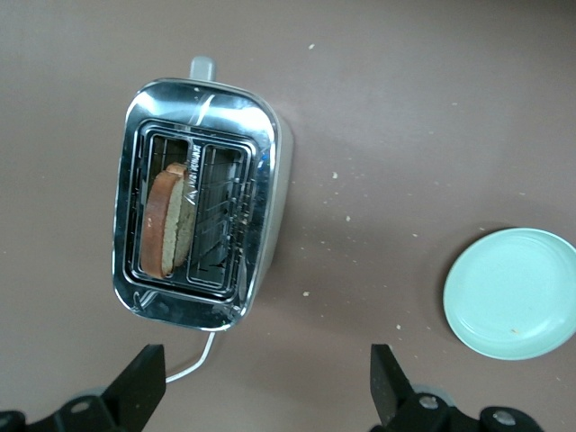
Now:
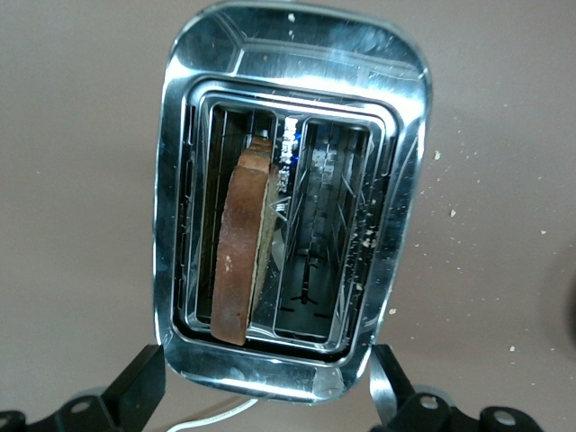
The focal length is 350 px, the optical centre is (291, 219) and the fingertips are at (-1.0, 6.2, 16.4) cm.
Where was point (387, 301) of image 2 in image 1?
[260, 261]
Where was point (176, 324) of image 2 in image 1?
[127, 272]
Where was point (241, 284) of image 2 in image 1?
[157, 235]
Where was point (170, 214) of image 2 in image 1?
[125, 199]
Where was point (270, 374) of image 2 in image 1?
[185, 308]
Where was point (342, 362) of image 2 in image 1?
[230, 300]
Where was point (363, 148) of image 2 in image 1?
[239, 164]
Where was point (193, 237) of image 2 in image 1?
[139, 214]
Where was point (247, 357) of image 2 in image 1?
[170, 295]
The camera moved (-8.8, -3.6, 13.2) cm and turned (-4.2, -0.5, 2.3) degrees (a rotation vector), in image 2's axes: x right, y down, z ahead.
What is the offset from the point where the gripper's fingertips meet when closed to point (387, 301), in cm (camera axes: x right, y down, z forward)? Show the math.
In image 1: (260, 261)
Lens distortion: small
Without the rotation = (260, 261) rotated by (4.2, 0.5, -2.3) degrees = (264, 236)
Disparity in x = 264 - 387 = -123 px
Pixels from centre = 264 - 291 = -27 px
Depth = (focal length * move right - pixels from centre * move ahead) / disparity = (350 * (-8.8) - (-27) * 13.2) / (-123) = (-3080 - (-356.4)) / (-123) = -2723.6 / (-123) = 22.1 cm
Right of the camera = (x - centre x) * depth / focal length = (387 - 291) * 22.1 / 350 = 6.1 cm
Down from the camera = (y - centre y) * depth / focal length = (301 - 219) * 22.1 / 350 = 5.2 cm
Offset = (right, down, depth) - fingertips = (6.1, 5.2, 22.1) - (-1.0, 6.2, 16.4) = (7.1, -1.0, 5.7) cm
Is that point where the fingertips would close? no
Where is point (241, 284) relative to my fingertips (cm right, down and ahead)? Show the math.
In image 1: (157, 235)
Lens distortion: small
Without the rotation = (157, 235) rotated by (4.2, 0.5, -2.3) degrees = (161, 215)
Disparity in x = 161 - 241 = -80 px
Pixels from centre = 161 - 291 = -130 px
Depth = (focal length * move right - pixels from centre * move ahead) / disparity = (350 * (-8.8) - (-130) * 13.2) / (-80) = (-3080 - (-1716)) / (-80) = -1364 / (-80) = 17.1 cm
Right of the camera = (x - centre x) * depth / focal length = (241 - 291) * 17.1 / 350 = -2.4 cm
Down from the camera = (y - centre y) * depth / focal length = (284 - 219) * 17.1 / 350 = 3.2 cm
Offset = (right, down, depth) - fingertips = (-2.4, 3.2, 17.1) - (-1.0, 6.2, 16.4) = (-1.4, -3.0, 0.7) cm
Is that point where the fingertips would close? no
